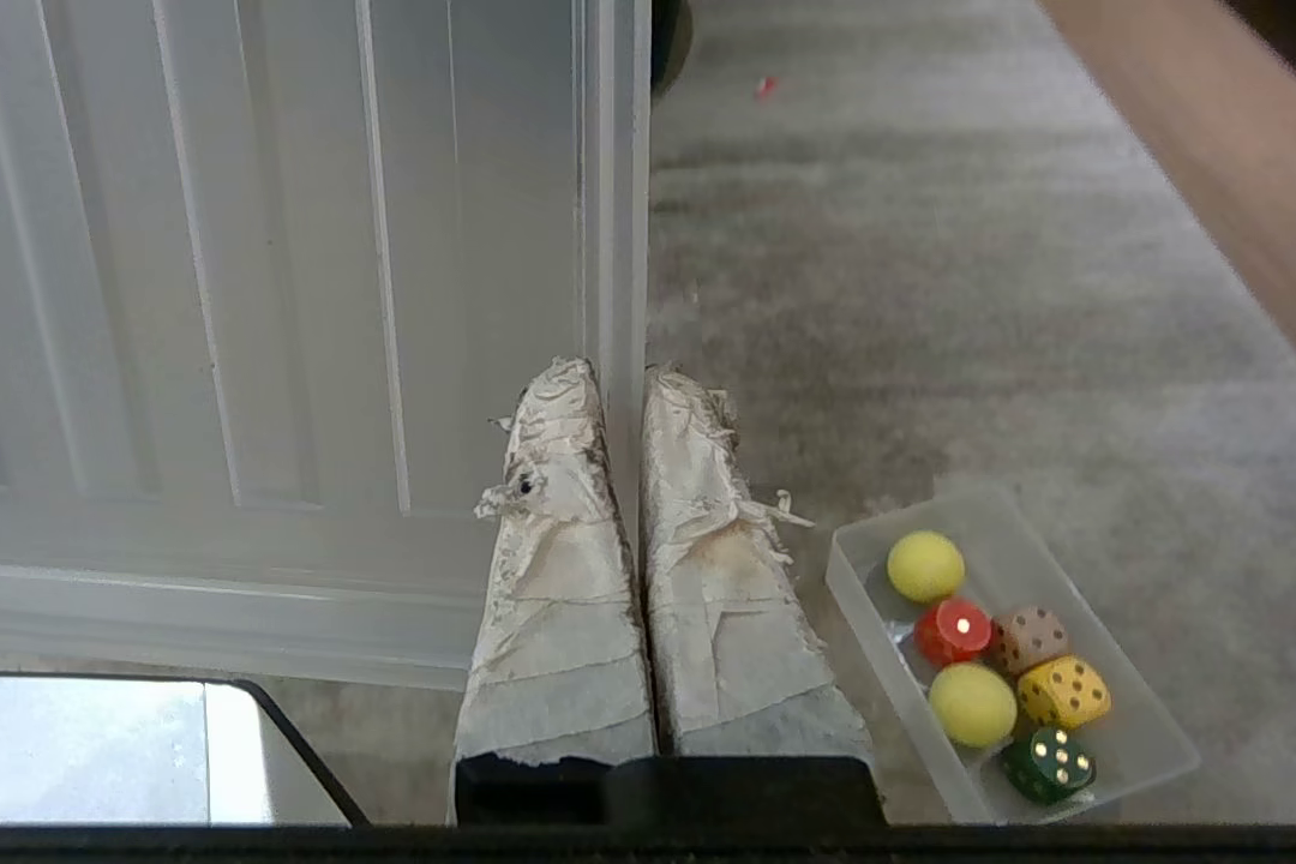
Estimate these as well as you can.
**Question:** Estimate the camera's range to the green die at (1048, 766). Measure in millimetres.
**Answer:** Approximately 609 millimetres.

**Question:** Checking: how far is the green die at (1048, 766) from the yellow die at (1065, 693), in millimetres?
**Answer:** Roughly 63 millimetres.

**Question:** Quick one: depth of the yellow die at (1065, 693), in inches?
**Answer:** 24.9 inches.

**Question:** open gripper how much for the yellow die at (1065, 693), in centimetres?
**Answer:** Best guess: 6.7 centimetres.

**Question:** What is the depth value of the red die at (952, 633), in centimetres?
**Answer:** Estimated at 66.6 centimetres.

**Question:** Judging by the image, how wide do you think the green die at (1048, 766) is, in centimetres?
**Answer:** About 6.1 centimetres, judging by the image.

